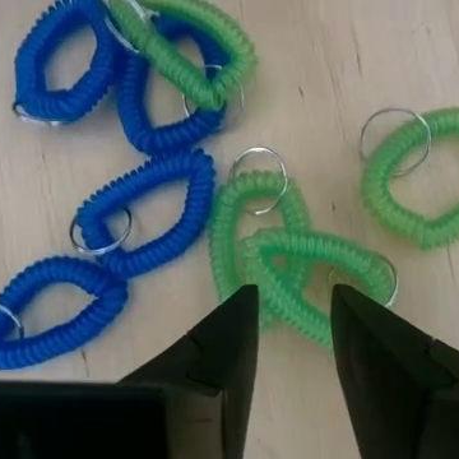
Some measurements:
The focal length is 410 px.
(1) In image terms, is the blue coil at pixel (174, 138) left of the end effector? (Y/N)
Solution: Y
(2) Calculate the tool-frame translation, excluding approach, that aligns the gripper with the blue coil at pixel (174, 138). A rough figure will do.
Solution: left by 4 centimeters and up by 4 centimeters
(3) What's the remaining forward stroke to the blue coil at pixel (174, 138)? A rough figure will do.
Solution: 6 centimeters
